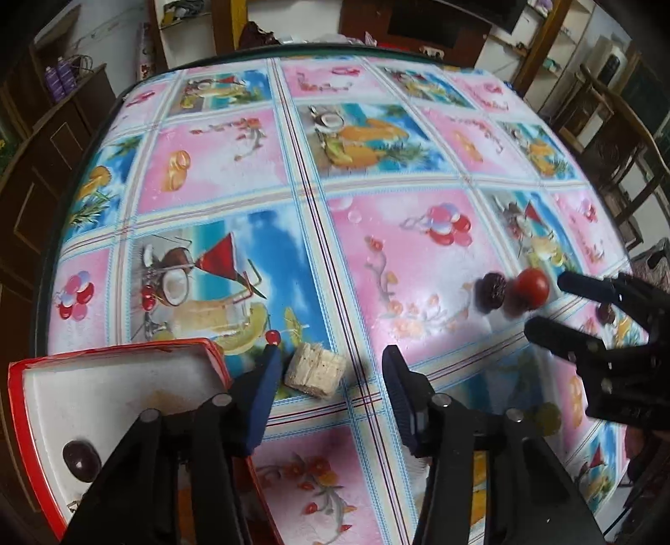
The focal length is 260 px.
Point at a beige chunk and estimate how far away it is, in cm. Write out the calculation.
Pixel: (315, 371)
Endpoints: (291, 360), (340, 379)
Size in the image = √((340 − 291)² + (379 − 360)²) = 53 px
Real size ≈ 2.4 cm
Distance from the camera = focal length × real size / size in the image = 260 × 2.4 / 53 = 11.8 cm
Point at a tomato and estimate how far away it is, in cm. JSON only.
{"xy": [531, 286], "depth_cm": 14.1}
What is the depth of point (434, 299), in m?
0.15
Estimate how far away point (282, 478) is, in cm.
10.8
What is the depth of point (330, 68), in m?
0.28
